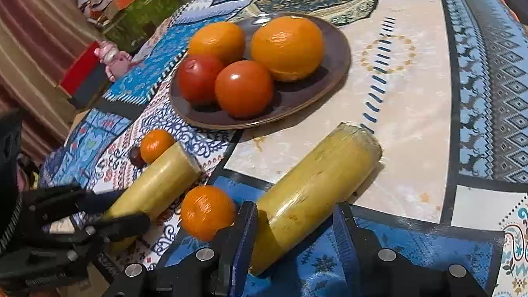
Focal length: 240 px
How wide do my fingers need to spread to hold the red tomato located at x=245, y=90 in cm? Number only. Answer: 4.8
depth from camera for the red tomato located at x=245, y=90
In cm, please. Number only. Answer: 17.9
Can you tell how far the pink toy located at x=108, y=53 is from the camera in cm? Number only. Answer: 72.6
